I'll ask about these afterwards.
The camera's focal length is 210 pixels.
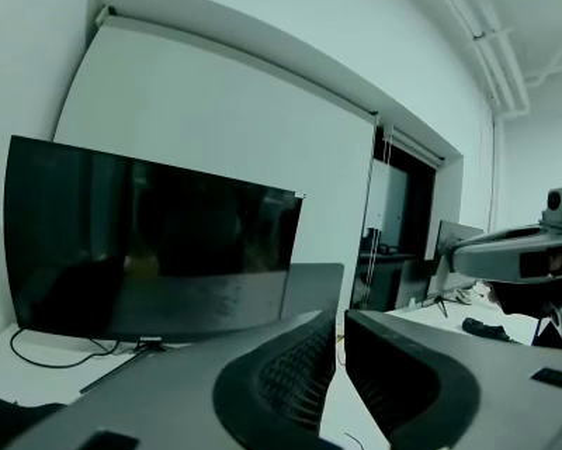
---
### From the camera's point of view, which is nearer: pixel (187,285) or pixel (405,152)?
Measured from the camera, the closer of pixel (187,285) and pixel (405,152) is pixel (187,285).

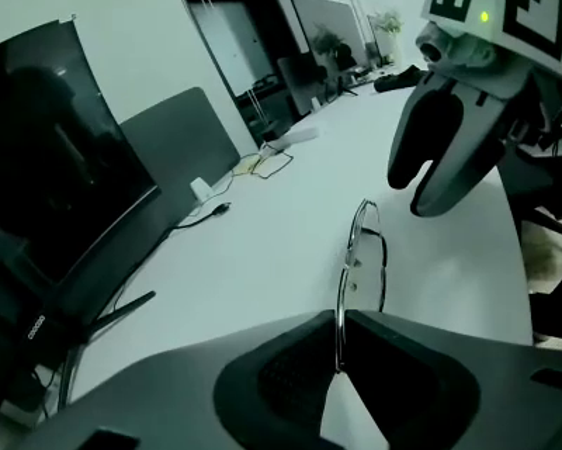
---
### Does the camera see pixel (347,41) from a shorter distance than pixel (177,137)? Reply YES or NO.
NO.

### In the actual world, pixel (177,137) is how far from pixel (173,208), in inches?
distance from pixel (177,137) to pixel (173,208) is roughly 6.7 inches

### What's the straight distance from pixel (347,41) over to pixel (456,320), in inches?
The Euclidean distance from pixel (347,41) to pixel (456,320) measures 50.9 inches.

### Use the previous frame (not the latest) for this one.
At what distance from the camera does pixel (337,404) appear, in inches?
Looking through the camera, pixel (337,404) is about 15.9 inches away.

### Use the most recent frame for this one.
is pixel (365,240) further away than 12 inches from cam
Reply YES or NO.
NO.

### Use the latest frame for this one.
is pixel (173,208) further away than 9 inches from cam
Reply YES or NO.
YES.

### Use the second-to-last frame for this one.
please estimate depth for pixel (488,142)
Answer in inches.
Relative to the camera, pixel (488,142) sits at a depth of 61.2 inches.

